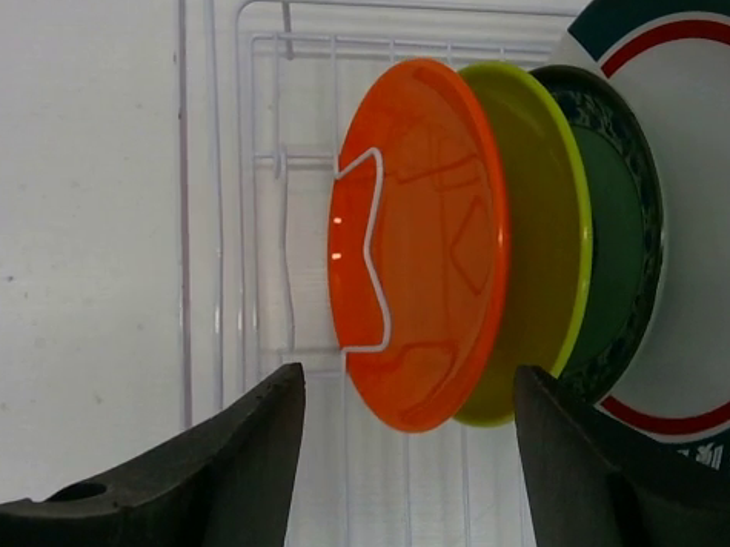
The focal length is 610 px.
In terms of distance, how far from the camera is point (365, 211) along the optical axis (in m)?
0.273

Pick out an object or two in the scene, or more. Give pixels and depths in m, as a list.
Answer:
- orange plate (423, 243): 0.231 m
- dark patterned plate (630, 243): 0.212 m
- green plate (549, 222): 0.199 m

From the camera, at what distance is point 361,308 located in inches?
10.80

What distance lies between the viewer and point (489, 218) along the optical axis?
19.2 cm

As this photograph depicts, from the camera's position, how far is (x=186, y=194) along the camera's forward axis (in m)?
0.320

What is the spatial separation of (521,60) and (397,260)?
6.67 inches

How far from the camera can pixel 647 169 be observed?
0.203 m

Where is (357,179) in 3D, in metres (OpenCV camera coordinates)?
(-0.003, -0.043, 0.277)

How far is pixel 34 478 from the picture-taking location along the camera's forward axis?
11.88 inches

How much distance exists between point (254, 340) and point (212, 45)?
14.2 cm

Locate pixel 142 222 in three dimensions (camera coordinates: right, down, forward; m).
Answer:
(-0.113, -0.026, 0.317)

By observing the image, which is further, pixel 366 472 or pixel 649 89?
pixel 366 472

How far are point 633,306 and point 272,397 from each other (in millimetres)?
146

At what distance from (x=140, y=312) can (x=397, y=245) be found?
5.72 inches

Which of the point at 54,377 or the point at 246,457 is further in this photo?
the point at 54,377

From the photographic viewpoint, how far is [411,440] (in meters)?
0.319

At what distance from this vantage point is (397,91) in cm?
24.1

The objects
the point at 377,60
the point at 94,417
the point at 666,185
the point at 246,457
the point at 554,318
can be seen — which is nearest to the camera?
the point at 246,457
